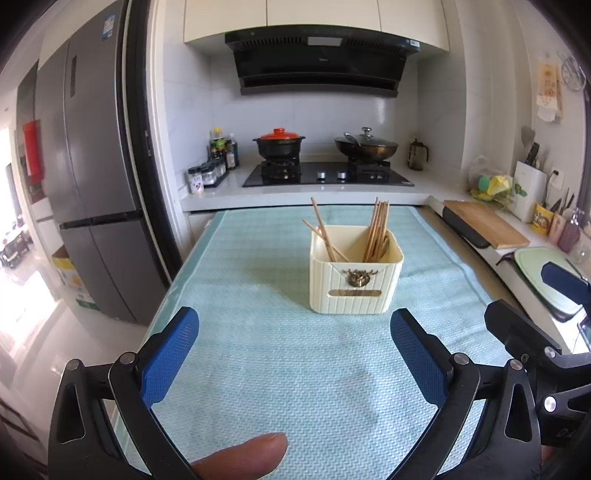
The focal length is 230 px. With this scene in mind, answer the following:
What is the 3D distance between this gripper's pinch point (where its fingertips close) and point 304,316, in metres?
0.309

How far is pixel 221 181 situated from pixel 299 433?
1019mm

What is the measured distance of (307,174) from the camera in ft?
3.392

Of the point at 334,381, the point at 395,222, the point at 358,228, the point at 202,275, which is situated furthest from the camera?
the point at 395,222

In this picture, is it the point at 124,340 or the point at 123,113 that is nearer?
the point at 123,113

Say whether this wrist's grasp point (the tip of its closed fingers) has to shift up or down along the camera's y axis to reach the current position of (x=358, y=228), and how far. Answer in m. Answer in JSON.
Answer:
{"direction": "up", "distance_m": 0.069}

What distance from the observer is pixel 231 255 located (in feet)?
1.984

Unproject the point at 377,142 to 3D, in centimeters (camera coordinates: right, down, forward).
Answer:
(38.6, -46.9, 92.3)

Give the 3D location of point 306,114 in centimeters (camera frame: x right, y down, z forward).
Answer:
(7.7, -75.8, 117.4)

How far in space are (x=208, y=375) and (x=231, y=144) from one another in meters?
1.182

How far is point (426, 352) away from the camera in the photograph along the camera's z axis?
0.071 m

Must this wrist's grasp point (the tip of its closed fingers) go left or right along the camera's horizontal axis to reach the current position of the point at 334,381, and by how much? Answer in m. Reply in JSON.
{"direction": "right", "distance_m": 0.063}

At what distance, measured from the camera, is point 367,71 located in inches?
35.37

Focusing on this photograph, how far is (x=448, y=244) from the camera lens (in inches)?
23.96

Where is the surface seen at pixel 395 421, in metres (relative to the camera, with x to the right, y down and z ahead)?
(0.146, 0.253, 0.228)

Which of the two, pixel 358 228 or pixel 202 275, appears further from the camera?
pixel 202 275

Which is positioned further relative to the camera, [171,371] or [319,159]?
[319,159]

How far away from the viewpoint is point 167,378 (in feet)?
0.231

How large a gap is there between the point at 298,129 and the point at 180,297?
1137 mm

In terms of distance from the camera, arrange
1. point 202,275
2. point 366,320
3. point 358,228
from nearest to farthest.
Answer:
point 366,320
point 358,228
point 202,275

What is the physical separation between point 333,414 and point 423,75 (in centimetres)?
159.2

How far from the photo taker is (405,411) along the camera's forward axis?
0.783ft

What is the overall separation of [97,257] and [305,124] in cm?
143.2

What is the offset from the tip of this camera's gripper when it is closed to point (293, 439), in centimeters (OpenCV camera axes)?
(0.0, 22.7, 9.2)

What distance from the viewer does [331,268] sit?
14.26 inches

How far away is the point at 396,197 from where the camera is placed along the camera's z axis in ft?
2.714

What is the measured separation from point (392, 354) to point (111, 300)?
1596 millimetres
